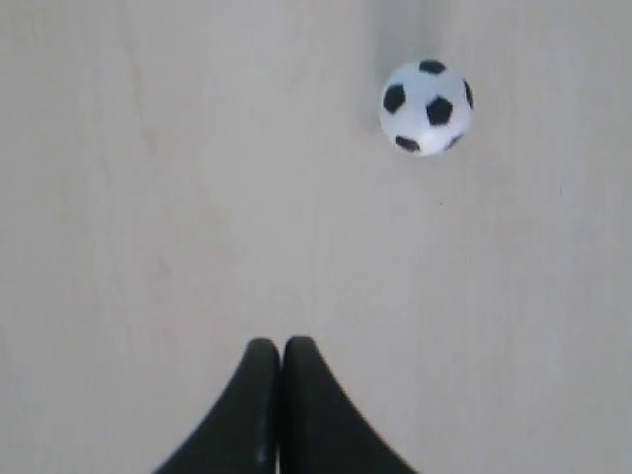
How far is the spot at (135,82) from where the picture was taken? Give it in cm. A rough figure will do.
23
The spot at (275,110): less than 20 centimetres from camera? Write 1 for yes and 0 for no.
0
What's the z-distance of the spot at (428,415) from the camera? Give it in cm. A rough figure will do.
28
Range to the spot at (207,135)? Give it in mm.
236
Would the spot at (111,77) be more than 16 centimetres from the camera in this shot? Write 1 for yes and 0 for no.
1
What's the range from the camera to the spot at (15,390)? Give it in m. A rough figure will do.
0.23
